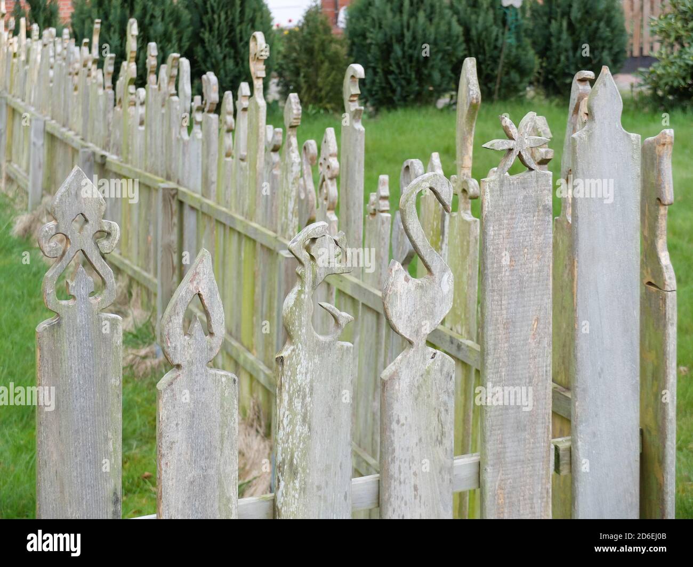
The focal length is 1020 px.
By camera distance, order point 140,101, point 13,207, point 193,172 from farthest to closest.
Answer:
point 13,207
point 140,101
point 193,172

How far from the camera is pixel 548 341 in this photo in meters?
2.22

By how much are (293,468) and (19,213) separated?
6.89m

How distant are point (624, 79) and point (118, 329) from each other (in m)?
13.1

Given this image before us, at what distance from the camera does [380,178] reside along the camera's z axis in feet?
10.6

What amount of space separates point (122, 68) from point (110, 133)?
0.50 m

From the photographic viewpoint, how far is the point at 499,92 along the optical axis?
11.3 m

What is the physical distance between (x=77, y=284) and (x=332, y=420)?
567 millimetres

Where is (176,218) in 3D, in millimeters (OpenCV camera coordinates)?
(-867, -332, 5191)

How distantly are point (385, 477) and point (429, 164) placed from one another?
1.16 meters

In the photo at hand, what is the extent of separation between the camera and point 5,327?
546cm

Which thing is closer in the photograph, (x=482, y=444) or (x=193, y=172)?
(x=482, y=444)

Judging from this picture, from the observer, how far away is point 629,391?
235 cm

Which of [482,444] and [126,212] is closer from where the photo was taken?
[482,444]

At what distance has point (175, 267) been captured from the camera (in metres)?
5.23

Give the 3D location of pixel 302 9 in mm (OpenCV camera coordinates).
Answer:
(-697, -4351, 16109)

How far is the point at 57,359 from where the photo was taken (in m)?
1.93

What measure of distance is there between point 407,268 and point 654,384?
2.49 ft

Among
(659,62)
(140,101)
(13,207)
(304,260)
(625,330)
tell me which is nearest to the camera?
(304,260)

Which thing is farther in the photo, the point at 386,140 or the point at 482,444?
the point at 386,140

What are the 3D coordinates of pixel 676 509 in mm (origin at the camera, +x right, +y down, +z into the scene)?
(1089, 748, 3357)

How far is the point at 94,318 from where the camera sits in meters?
1.94

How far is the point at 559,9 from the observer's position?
11320 mm
